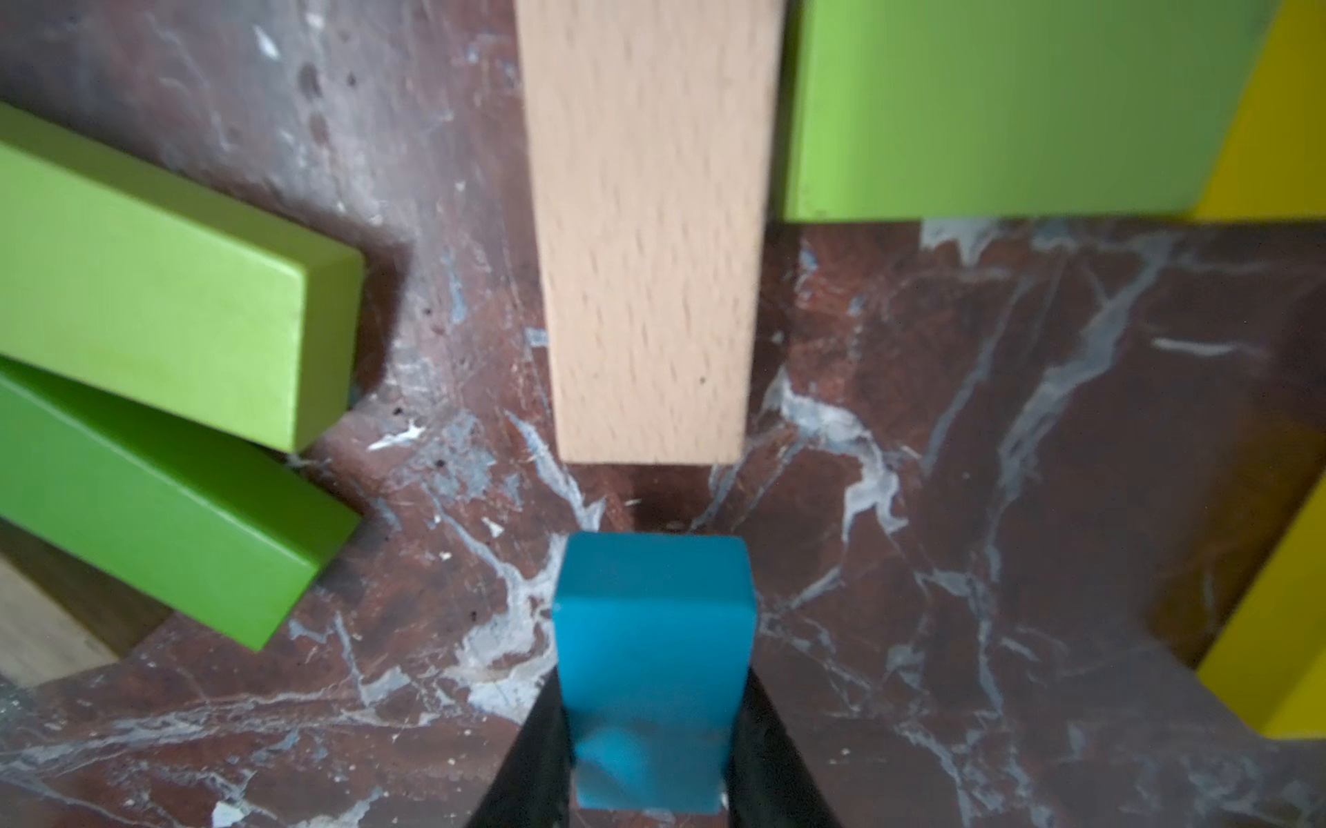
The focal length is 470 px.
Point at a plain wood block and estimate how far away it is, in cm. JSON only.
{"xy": [651, 79], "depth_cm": 5.3}
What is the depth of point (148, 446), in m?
0.076
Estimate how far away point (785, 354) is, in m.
0.081
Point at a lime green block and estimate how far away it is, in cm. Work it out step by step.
Position in the image: (173, 297)
Endpoints: (124, 395), (197, 185)
Span in pixels = √((197 - 124)² + (395 - 185)²) = 222 px
Physical span ≈ 3.1 cm
Depth = focal length × physical span / span in pixels = 470 × 3.1 / 222 = 6.6 cm
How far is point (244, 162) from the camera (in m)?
0.070
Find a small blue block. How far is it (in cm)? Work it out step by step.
Position in the image: (656, 613)
Endpoints: (558, 670), (746, 676)
Span in pixels = √((746 - 558)² + (676 - 670)²) = 188 px
Physical span ≈ 2.9 cm
Depth = focal length × physical span / span in pixels = 470 × 2.9 / 188 = 7.2 cm
